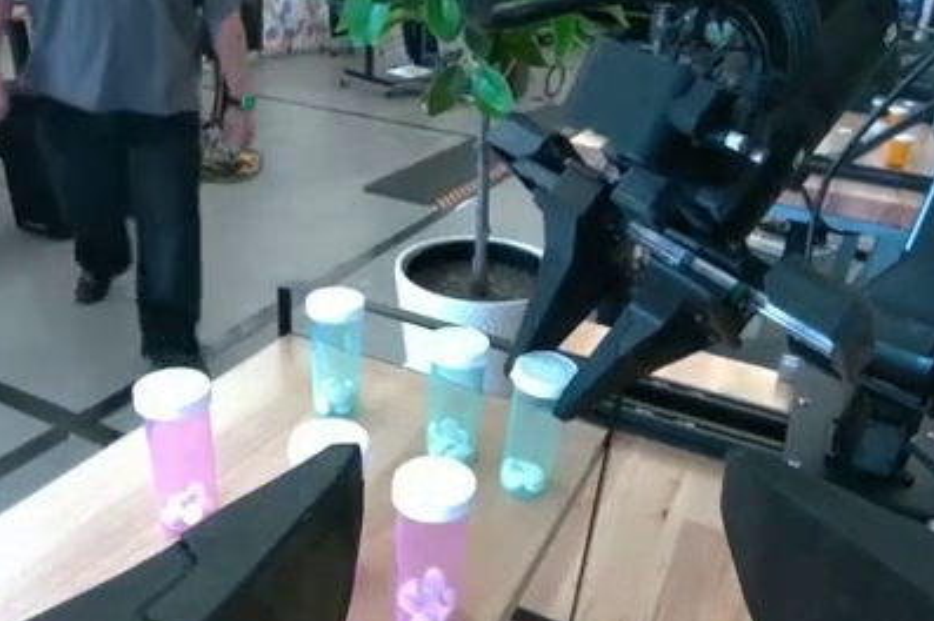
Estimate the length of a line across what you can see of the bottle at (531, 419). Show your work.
True size ~ 6.6 cm
Edges: (514, 497), (547, 353)
Apparent size = sqrt((547 - 514)**2 + (497 - 353)**2) = 148 px
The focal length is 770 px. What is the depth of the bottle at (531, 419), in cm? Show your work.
Distance from the camera = focal length * true size / apparent size = 770 * 6.6 / 148 = 34.3 cm
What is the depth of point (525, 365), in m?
0.323
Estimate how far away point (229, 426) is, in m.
0.361
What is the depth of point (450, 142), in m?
4.733
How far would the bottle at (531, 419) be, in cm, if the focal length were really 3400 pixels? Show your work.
Distance from the camera = focal length * true size / apparent size = 3400 * 6.6 / 148 = 151.6 cm
